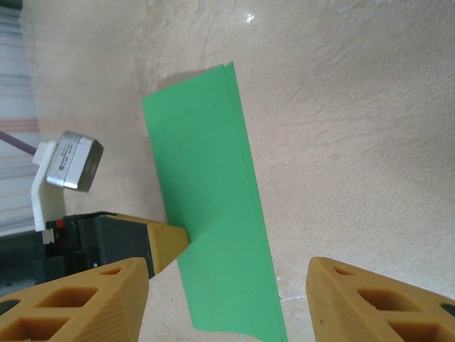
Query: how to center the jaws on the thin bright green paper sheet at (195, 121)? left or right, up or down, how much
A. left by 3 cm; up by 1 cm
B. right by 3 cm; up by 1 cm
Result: A
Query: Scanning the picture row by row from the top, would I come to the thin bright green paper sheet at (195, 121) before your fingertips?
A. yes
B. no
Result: A
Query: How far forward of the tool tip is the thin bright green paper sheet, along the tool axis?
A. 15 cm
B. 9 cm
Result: A
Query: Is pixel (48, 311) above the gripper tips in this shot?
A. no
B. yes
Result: A
